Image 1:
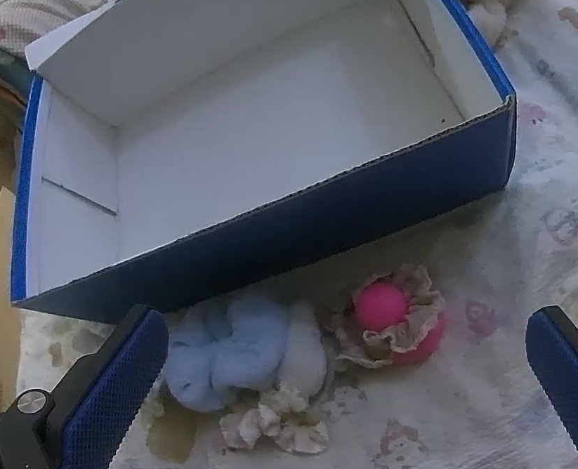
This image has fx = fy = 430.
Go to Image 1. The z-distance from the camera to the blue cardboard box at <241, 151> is 358 mm.
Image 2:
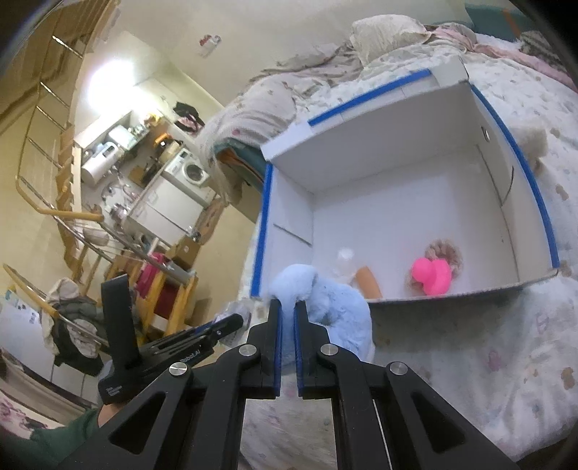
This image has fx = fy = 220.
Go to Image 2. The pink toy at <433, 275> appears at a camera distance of 205 mm.
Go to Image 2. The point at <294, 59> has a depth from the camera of 1098 mm.
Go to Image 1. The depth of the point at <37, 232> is 302 mm.
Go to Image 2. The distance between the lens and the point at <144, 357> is 151 mm.
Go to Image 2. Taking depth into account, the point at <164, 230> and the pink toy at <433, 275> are 2691 mm apart.
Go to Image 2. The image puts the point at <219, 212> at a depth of 2459 mm.
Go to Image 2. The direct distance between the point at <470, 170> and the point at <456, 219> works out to 84 mm.
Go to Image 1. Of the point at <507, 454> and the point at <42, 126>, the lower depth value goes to the point at <507, 454>.
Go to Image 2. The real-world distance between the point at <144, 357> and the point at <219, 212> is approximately 2459 mm.
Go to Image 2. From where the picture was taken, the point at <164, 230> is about 2340 mm away.
